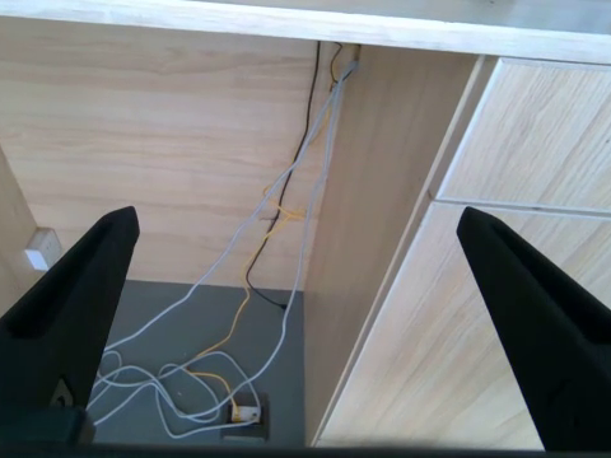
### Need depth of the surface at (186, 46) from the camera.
Approximately 78.3 centimetres.

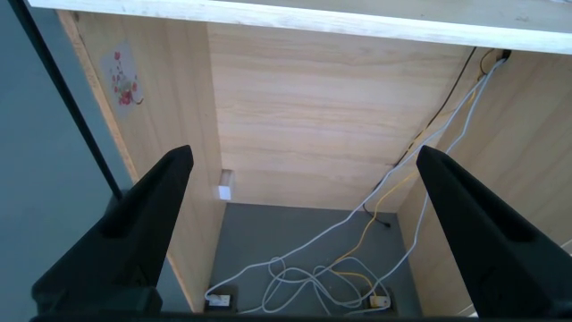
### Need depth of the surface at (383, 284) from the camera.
Approximately 108.9 centimetres.

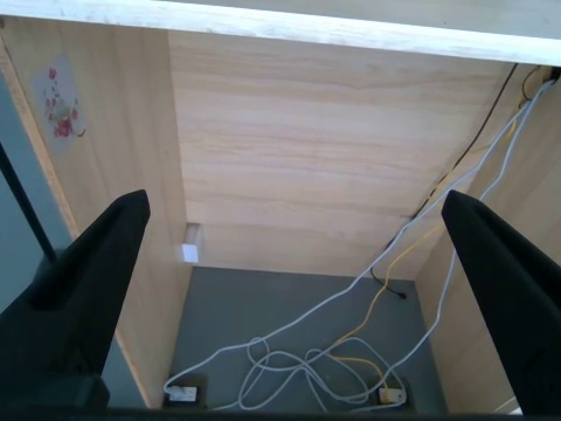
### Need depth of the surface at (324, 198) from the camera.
Approximately 104.7 centimetres.

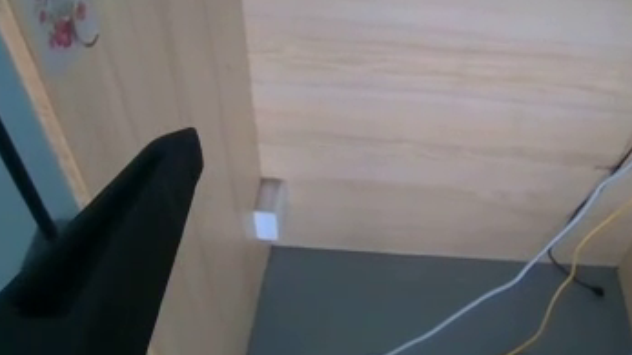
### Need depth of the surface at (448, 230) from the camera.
Approximately 118.1 centimetres.

